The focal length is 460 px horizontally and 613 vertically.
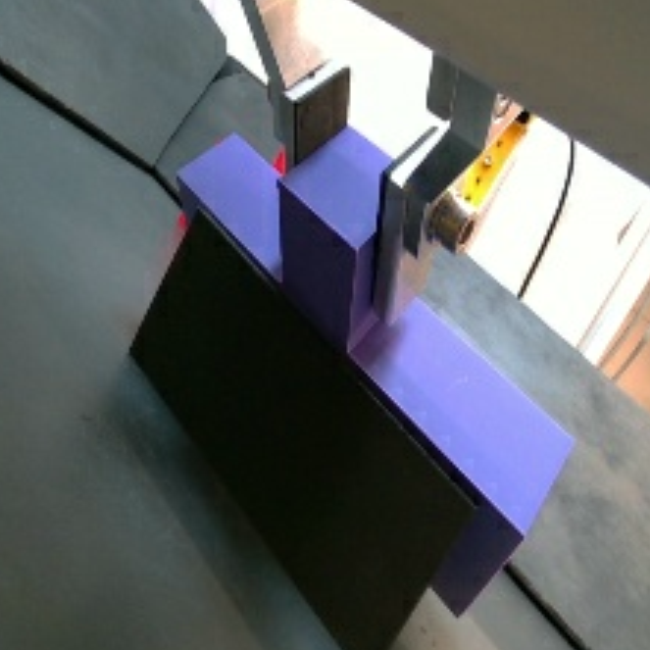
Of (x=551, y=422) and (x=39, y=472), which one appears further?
(x=551, y=422)

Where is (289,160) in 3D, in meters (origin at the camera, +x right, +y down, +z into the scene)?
(-0.010, -0.036, 0.134)

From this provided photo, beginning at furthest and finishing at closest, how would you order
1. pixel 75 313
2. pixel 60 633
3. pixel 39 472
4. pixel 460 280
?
pixel 460 280, pixel 75 313, pixel 39 472, pixel 60 633

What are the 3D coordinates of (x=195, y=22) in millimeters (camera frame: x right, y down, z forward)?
(-156, -275, 561)

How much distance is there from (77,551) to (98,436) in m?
0.035

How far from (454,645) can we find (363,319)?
115mm

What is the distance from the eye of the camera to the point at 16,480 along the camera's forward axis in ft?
0.311

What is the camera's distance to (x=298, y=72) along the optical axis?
12.8cm

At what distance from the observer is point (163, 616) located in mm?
96

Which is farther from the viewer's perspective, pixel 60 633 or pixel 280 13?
pixel 280 13

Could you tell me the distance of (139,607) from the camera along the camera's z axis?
0.093m

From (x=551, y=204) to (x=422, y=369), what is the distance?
0.467 meters

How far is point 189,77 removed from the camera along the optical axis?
0.548 m

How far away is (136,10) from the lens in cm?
46.8

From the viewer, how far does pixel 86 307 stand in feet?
0.572

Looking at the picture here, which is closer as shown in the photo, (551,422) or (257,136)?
(551,422)

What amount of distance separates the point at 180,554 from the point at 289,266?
2.69 inches

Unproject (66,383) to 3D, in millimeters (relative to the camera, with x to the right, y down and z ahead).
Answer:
(-74, 13, 131)

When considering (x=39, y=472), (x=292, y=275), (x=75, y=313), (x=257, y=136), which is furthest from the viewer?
(x=257, y=136)

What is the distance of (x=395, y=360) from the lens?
14.3 centimetres

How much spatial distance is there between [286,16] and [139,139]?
15.68 inches

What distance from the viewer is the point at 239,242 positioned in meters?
0.164

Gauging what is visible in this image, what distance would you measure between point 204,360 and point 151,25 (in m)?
0.436
